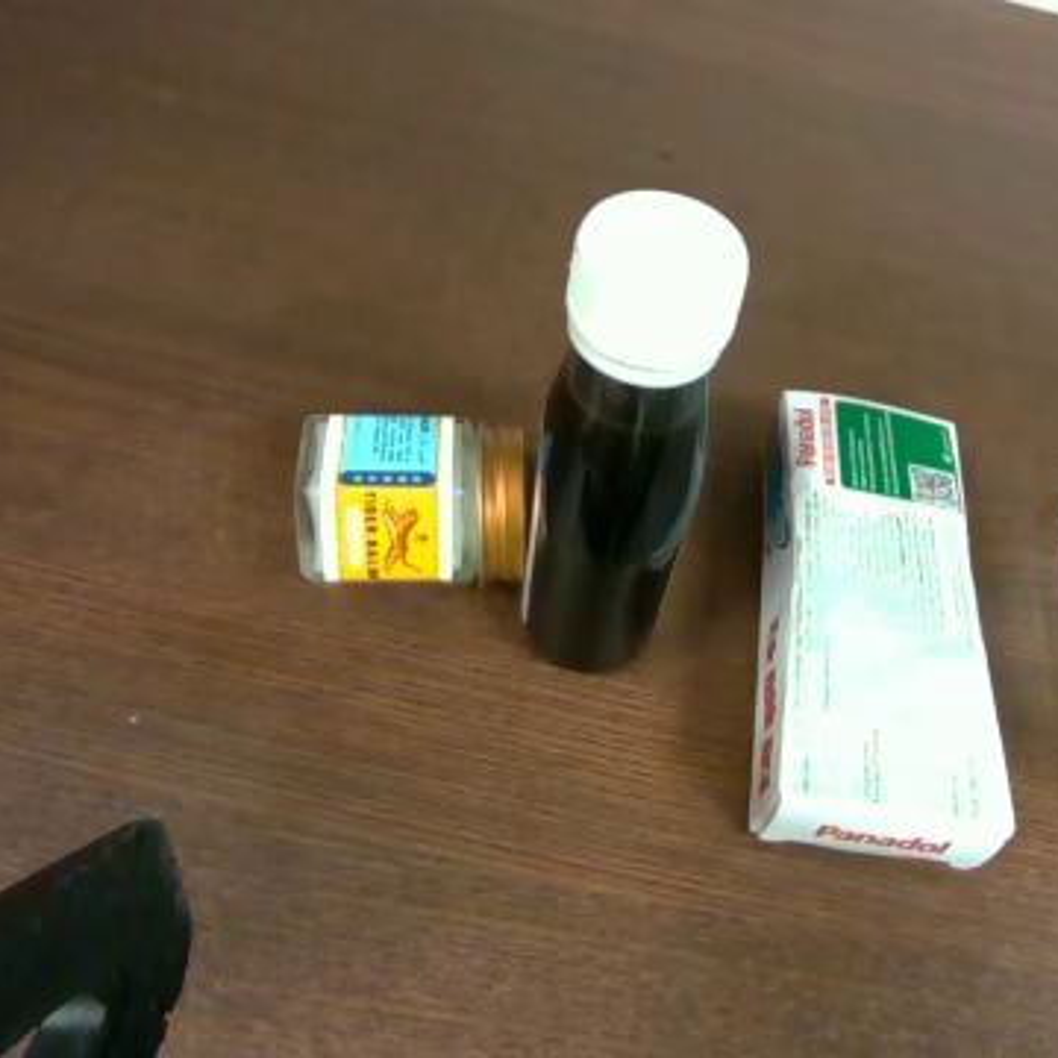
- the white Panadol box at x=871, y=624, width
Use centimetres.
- Roughly 5.3 centimetres.
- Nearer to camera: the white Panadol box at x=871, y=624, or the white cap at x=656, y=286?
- The white cap is the nearer one.
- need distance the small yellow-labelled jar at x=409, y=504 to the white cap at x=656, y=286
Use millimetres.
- Close to 83 millimetres.
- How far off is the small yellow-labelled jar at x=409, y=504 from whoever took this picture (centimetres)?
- 21.1 centimetres or so.
